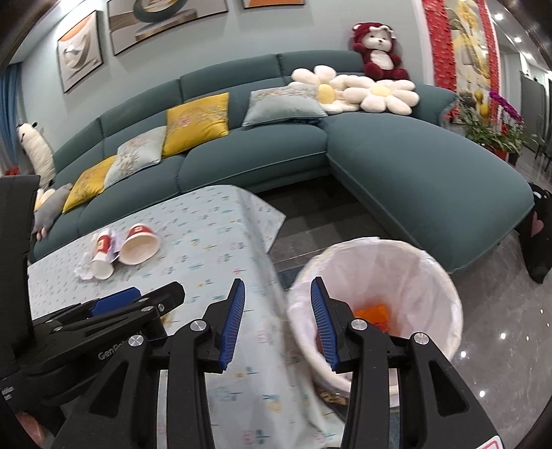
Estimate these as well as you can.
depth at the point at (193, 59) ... 111.3 cm.
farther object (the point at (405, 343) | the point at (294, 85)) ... The point at (294, 85).
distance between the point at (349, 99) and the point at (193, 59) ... 116.5 cm.
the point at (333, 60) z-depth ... 119.0 cm.
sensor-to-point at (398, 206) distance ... 50.0 cm.
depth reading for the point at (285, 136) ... 89.5 cm.
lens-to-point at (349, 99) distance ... 112.3 cm.
